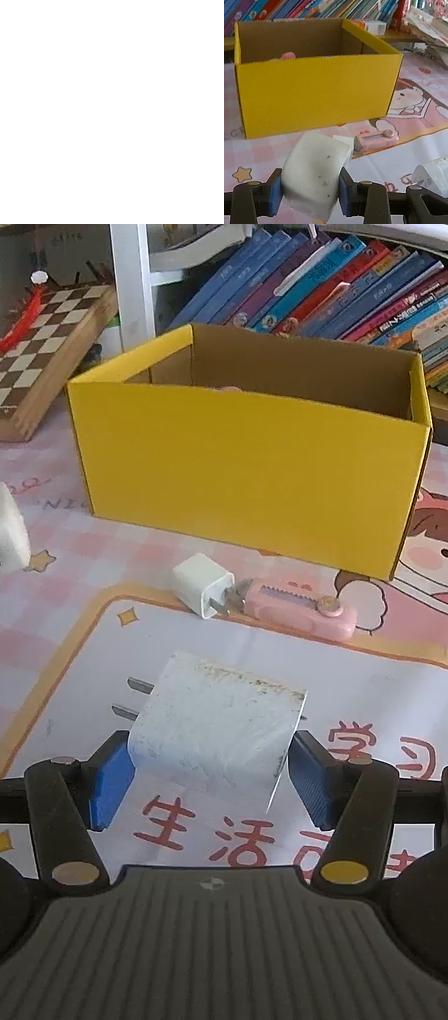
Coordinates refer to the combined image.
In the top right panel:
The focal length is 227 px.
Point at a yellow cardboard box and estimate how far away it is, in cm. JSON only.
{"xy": [314, 94], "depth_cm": 30.6}
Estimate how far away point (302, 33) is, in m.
0.46
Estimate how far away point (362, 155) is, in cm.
31.0
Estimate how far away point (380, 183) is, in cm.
27.4
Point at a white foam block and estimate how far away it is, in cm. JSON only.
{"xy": [314, 176], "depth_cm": 13.4}
